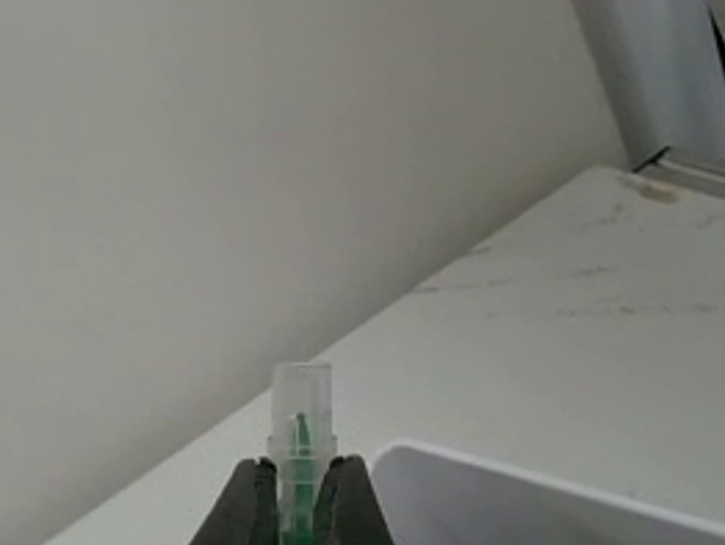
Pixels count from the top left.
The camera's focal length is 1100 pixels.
- how far is the point at (267,120) from the point at (715,15) in real life
(a) 5 in
(b) 10 in
(c) 3 in
- b
- Compare the point at (715,15) with the point at (532,488): which one is closer to the camera?
(a) the point at (715,15)
(b) the point at (532,488)
- b
- What's the z-distance of the point at (267,120) from the camera?
(a) 65 in
(b) 113 in
(c) 21 in
(d) 37 in
- c
- Work out how far the point at (76,444) is from the camera's viewpoint.
(a) 11 in
(b) 20 in
- b
- Tell me how far into the scene the point at (1,239) sits, measured from the camera.
(a) 7 in
(b) 11 in
(c) 4 in
(d) 19 in
- d
- Say the depth of the point at (17,347).
(a) 20 in
(b) 42 in
- a
